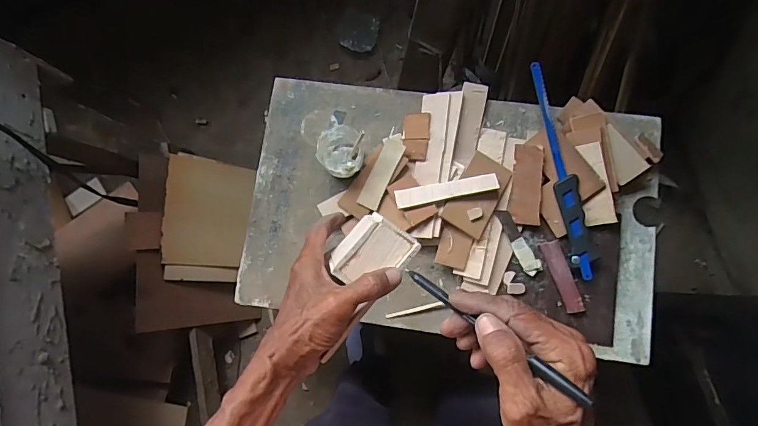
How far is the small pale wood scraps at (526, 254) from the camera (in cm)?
59.5
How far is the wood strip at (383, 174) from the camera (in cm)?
61.5
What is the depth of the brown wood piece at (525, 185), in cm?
60.2
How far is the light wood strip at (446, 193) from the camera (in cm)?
59.4
